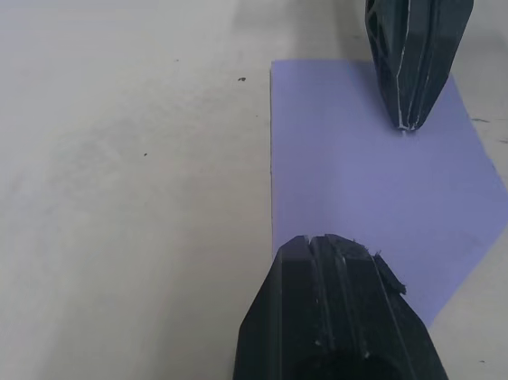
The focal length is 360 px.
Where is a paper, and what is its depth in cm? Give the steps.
Position in the image: (420, 196)
Endpoints: (272, 193), (506, 193)
Span in pixels = 506 - 272 = 234 px
True span ~ 6.8 cm
Depth = focal length * true span / span in pixels = 360 * 6.8 / 234 = 10.5 cm
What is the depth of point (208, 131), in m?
0.12
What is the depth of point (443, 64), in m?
0.10
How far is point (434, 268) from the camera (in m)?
0.10
